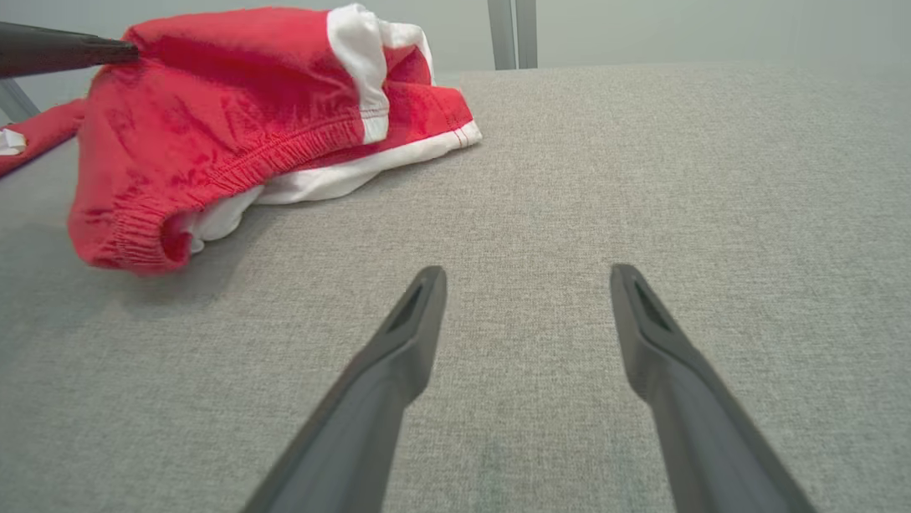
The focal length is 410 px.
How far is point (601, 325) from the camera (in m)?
0.186
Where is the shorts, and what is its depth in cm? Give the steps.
Location: (211, 102)
Edge pixels: (77, 180), (424, 34)
Size in the image = sqrt((424 - 77)^2 + (180 - 34)^2) = 376 px
Physical size: about 20.4 cm
Distance = focal length * physical size / size in the image = 410 * 20.4 / 376 = 22.2 cm
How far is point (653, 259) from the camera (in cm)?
20.9
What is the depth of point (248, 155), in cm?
22.3
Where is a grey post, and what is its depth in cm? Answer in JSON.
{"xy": [505, 2], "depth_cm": 65.2}
